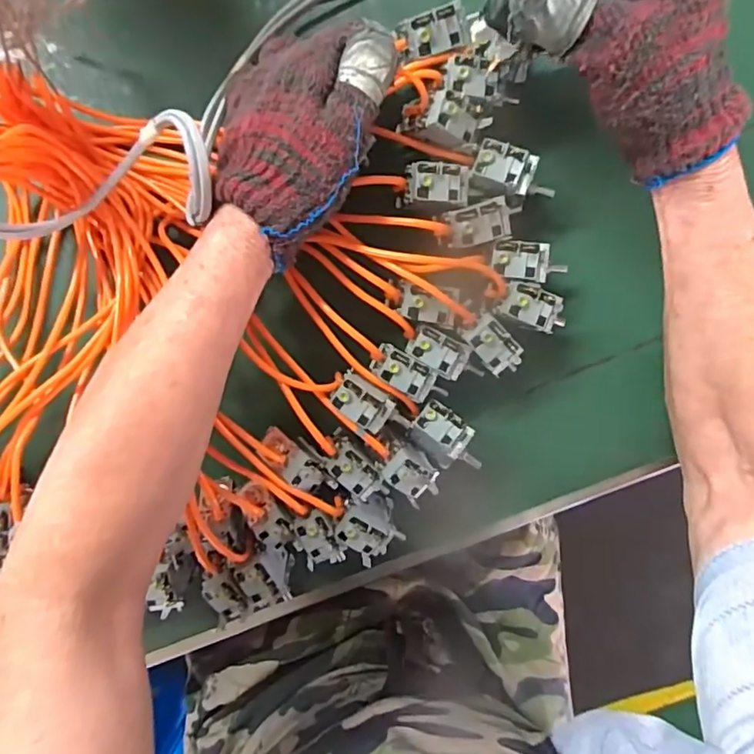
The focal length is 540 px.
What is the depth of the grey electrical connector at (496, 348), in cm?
34.9
